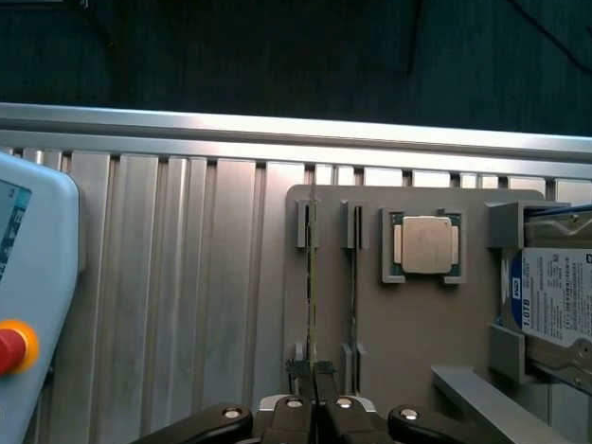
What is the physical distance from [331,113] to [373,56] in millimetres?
233

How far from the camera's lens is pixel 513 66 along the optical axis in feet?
3.969

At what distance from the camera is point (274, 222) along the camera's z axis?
300 millimetres

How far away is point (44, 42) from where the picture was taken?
115.2cm

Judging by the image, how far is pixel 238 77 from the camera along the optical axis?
1162mm

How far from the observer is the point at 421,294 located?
11.50 inches

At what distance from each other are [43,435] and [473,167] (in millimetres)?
406

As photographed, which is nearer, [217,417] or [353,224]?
[217,417]

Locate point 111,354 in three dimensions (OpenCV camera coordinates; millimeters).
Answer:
(-147, 105, 292)

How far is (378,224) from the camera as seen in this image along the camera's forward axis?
0.964 feet

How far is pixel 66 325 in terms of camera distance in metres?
0.293

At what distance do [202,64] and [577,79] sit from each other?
1.214 meters

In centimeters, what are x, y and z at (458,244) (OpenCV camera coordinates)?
(12.4, 1.7, 28.4)

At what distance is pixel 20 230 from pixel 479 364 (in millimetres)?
357

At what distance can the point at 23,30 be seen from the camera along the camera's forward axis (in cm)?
115.3

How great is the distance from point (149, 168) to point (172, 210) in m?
0.040

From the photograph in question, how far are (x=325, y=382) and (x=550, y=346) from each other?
18.5 cm

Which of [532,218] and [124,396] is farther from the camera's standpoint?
[124,396]

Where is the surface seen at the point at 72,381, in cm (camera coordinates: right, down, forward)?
(-17.7, 12.7, 29.0)

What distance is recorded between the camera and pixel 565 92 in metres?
1.211

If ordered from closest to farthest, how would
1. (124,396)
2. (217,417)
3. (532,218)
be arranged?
1. (217,417)
2. (532,218)
3. (124,396)

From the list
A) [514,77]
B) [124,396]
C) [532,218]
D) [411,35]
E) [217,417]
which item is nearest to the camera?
[217,417]

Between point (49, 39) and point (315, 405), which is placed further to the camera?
point (49, 39)
